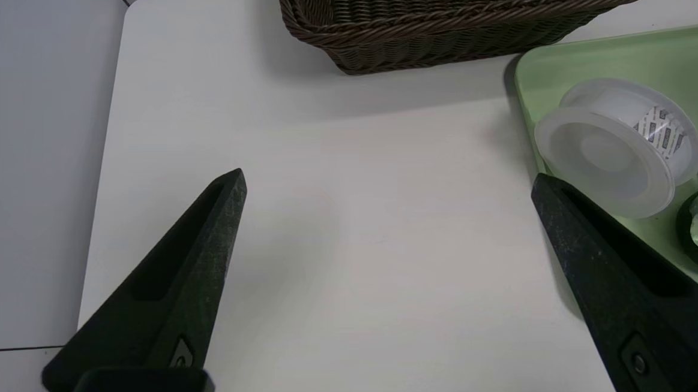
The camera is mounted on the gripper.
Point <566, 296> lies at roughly 307mm from the camera.
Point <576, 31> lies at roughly 390mm from the camera.
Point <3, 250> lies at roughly 311mm from the camera.
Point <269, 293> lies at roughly 338mm from the camera.
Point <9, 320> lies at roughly 309mm from the camera.
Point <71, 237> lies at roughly 375mm from the camera.
